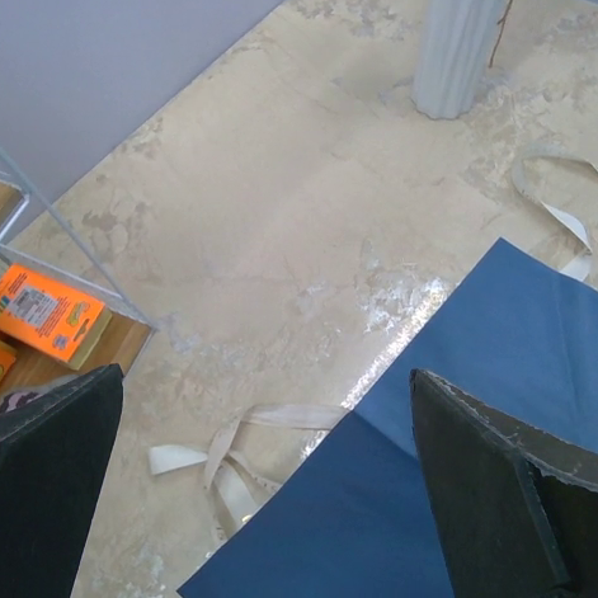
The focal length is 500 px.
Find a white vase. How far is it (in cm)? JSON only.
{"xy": [458, 33], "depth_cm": 53.8}
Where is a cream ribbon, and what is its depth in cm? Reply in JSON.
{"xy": [578, 268], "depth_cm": 54.3}
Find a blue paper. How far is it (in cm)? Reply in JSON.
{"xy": [527, 338], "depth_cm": 51.5}
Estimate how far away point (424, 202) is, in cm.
60.1
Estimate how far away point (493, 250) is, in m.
0.563
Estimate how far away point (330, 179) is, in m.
0.628
